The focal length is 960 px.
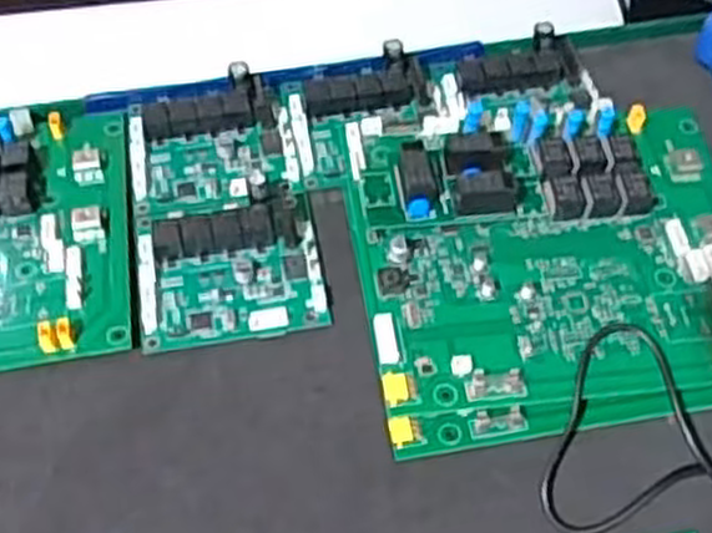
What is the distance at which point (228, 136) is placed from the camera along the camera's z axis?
1.860ft

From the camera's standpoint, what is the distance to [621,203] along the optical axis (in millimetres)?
485

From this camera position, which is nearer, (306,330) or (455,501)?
(455,501)

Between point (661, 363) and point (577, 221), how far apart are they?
88 millimetres

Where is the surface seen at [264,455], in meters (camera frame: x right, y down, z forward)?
(-0.042, 0.088, 0.449)

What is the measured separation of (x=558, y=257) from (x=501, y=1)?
19.08 inches

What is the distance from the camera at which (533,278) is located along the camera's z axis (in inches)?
18.43

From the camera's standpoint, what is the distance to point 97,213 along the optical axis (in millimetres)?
531

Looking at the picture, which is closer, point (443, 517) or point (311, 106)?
point (443, 517)

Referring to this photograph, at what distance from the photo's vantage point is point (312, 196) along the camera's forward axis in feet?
1.78

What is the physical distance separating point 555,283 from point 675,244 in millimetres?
70

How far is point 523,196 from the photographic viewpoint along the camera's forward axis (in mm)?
488

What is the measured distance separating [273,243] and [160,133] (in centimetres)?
10.9

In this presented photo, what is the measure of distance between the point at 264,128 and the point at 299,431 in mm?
197

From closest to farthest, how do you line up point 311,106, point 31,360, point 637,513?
point 637,513 → point 31,360 → point 311,106

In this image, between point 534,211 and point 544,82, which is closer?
point 534,211

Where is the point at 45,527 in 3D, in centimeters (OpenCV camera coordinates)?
(-13.8, 11.6, 43.2)

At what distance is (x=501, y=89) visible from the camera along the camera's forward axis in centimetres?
58.8

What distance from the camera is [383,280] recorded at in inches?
18.16

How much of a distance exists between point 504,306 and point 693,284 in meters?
0.10

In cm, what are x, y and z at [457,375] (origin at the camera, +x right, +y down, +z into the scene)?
(4.6, 4.9, 43.3)

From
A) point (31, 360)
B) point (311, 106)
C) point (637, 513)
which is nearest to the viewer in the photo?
point (637, 513)

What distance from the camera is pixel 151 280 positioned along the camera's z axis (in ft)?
1.66
